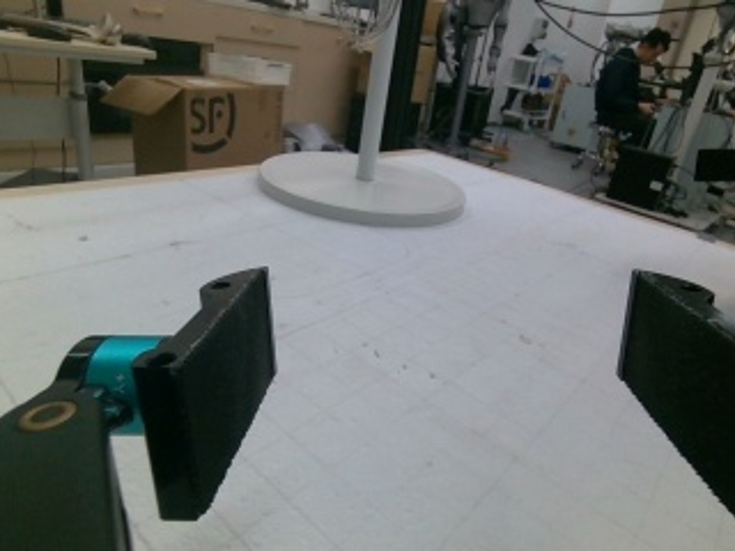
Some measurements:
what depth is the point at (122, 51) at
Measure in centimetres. 143
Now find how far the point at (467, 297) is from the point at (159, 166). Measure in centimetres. 176
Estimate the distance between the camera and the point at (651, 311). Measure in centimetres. 9
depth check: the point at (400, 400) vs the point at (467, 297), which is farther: point at (467, 297)
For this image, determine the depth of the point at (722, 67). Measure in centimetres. 285
